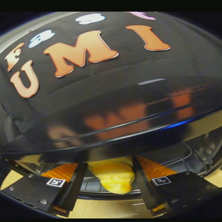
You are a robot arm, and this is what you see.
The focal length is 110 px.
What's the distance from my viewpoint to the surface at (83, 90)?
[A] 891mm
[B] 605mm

[B]

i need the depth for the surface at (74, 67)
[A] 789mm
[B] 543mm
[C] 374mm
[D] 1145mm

[B]

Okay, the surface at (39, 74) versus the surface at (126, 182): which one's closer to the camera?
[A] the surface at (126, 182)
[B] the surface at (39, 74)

[A]

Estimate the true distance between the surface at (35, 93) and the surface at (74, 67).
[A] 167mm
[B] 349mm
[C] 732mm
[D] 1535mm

[B]

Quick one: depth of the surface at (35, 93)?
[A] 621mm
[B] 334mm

[A]

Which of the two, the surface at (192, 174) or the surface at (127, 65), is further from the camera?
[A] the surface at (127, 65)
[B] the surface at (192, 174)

[A]

